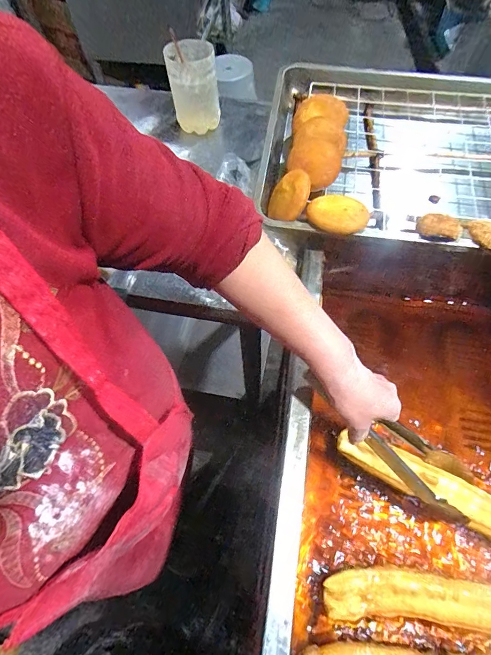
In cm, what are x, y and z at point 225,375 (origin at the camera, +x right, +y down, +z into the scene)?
(-6.3, 15.1, 115.4)

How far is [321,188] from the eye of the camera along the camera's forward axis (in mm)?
578

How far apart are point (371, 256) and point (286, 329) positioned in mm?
321

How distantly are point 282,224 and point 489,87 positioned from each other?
0.49 metres

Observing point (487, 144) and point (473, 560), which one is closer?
point (473, 560)

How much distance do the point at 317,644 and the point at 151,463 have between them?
351 mm

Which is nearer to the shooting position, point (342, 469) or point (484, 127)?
point (342, 469)

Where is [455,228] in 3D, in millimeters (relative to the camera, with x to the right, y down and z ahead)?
(277, -130, 488)

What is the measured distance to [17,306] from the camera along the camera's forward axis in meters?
0.19

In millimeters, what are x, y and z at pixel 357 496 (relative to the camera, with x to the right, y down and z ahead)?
(156, 236, 517)

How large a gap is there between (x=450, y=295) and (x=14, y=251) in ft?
2.21

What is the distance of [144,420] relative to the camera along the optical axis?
0.27 meters

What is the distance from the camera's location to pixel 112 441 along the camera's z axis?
272 mm

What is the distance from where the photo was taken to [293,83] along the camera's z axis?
68.9 cm

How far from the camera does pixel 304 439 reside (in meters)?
0.42

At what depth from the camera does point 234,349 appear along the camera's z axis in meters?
1.14

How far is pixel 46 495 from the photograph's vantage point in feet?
0.79

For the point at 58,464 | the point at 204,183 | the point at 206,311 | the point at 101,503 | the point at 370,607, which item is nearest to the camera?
the point at 58,464

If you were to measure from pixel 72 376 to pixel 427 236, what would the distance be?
477 mm

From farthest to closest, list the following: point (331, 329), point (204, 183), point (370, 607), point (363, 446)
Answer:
point (363, 446) > point (370, 607) > point (331, 329) > point (204, 183)

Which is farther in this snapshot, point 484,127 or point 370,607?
point 484,127

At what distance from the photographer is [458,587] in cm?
44.1

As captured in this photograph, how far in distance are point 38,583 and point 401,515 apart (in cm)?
43.6
